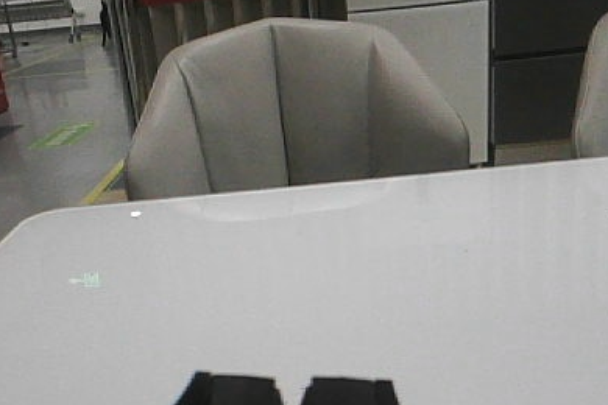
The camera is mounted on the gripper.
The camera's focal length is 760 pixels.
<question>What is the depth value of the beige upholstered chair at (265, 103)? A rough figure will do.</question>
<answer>117 centimeters</answer>
